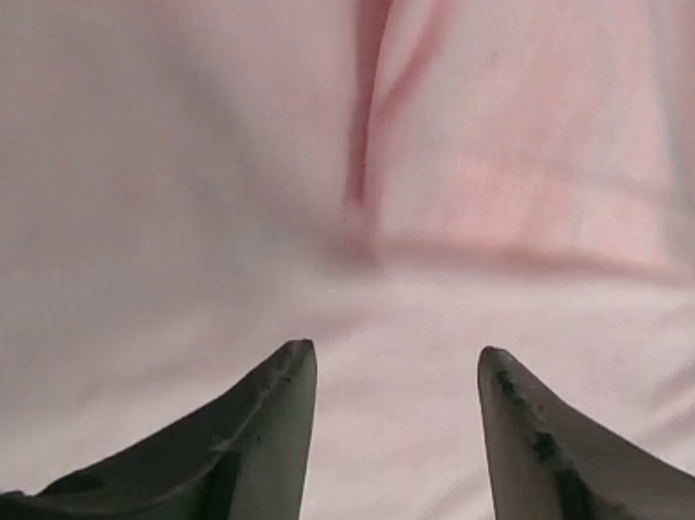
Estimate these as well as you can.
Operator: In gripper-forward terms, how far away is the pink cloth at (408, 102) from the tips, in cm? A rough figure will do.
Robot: approximately 6 centimetres
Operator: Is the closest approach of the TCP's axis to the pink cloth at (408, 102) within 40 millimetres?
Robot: yes
